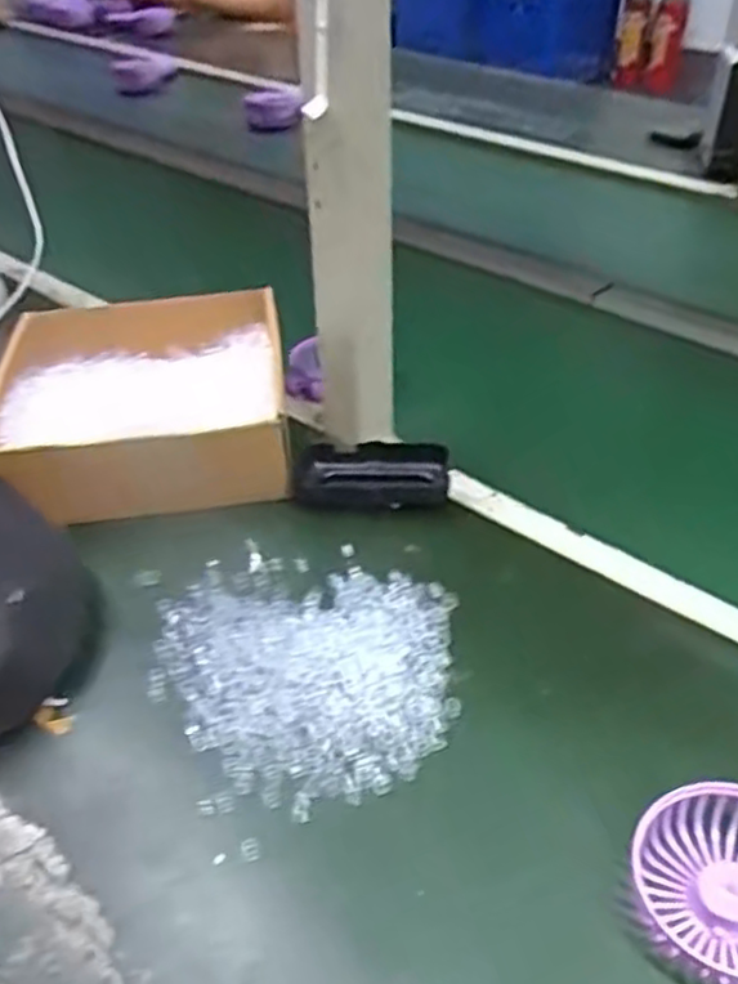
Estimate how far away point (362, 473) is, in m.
0.613
